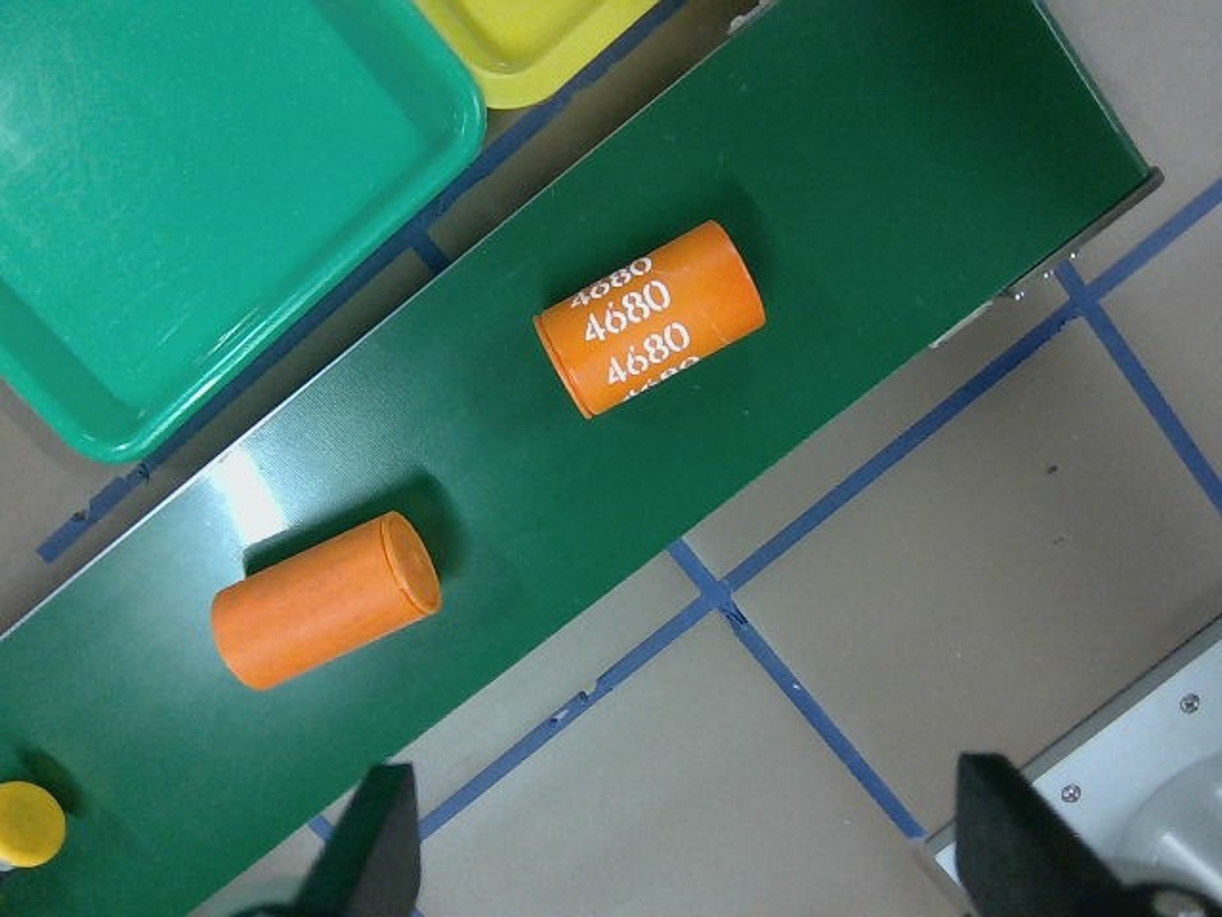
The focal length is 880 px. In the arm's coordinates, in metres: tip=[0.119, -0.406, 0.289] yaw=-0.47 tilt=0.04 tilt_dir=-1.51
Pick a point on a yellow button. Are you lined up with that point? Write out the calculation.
Yellow button: pixel (31, 816)
Where the gripper would land: (633, 527)
Gap right in the image ≈ -0.264 m
Gap up in the image ≈ -0.122 m
Image right, in the arm's axes = (cos(yaw), sin(yaw)) = (cos(-0.47), sin(-0.47)) = (0.892, -0.453)
Image up, in the arm's axes = (-sin(yaw), cos(yaw)) = (0.453, 0.892)
Move = gap right × image right + gap up × image up = -0.264 × (0.892, -0.453) + (-0.122) × (0.453, 0.892) = (-0.291, 0.011) m
New position = tip + move = (0.119, -0.406) + (-0.291, 0.011) = (-0.172, -0.395) m
Distance to move = √((-0.291)² + 0.011²) = 0.291 m
Lined up (within 0.02 m)? 0.291 ≥ 0.02, so no
